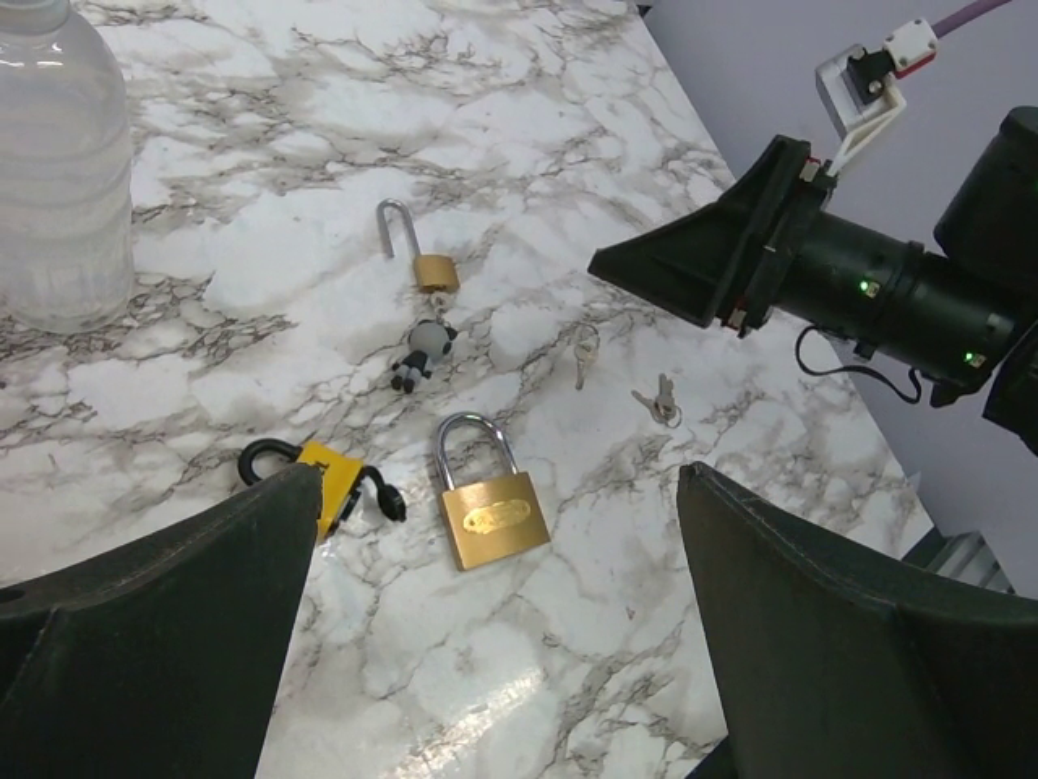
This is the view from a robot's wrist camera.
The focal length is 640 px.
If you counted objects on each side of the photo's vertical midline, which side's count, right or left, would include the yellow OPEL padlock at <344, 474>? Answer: left
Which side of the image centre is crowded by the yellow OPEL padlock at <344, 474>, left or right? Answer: left
